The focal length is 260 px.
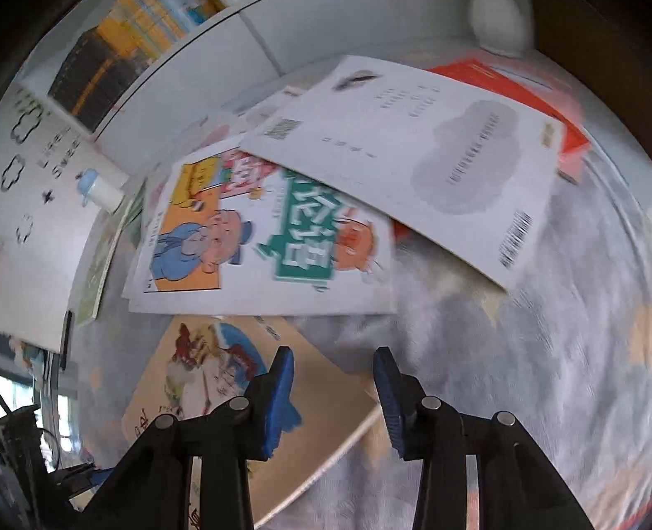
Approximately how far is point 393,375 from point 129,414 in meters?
0.246

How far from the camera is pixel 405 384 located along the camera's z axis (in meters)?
0.078

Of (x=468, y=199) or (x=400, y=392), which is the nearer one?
(x=400, y=392)

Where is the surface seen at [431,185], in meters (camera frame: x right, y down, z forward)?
(0.057, -0.044, 0.126)

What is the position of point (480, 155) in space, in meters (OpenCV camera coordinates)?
(0.091, -0.067, 0.122)

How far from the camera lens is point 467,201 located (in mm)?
115

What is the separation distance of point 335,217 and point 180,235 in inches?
5.03

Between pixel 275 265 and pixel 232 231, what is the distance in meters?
0.045

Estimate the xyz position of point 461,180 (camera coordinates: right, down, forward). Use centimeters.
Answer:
(7.4, -4.8, 12.1)

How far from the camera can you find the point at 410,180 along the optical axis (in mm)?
132

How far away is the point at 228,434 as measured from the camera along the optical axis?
0.058 m

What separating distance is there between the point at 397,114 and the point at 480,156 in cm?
7.1

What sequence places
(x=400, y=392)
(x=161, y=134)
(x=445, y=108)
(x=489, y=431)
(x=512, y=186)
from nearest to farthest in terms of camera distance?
(x=489, y=431)
(x=400, y=392)
(x=512, y=186)
(x=445, y=108)
(x=161, y=134)

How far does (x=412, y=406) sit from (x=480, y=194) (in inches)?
4.27

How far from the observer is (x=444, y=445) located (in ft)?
0.158

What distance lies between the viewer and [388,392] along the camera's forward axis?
79 mm

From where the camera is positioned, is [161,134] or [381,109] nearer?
[381,109]

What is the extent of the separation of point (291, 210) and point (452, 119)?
129 mm

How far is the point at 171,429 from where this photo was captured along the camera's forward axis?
0.057 metres

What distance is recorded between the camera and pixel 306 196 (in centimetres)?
15.7

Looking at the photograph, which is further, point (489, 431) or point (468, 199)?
point (468, 199)

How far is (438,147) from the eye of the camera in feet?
0.442

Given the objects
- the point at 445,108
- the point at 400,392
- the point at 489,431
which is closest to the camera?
the point at 489,431
